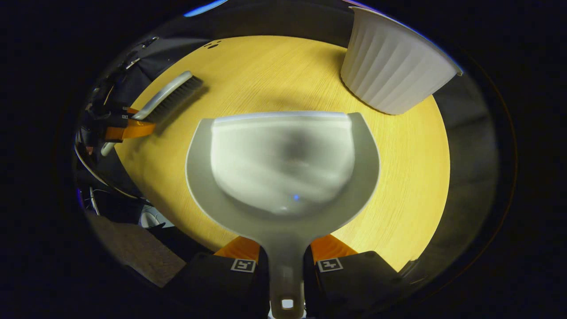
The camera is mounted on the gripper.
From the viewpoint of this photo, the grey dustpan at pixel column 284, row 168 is 16.5 centimeters away.
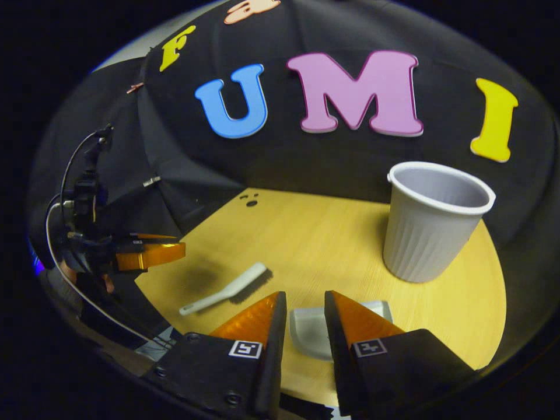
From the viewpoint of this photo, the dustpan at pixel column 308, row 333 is 28.0 centimeters away.
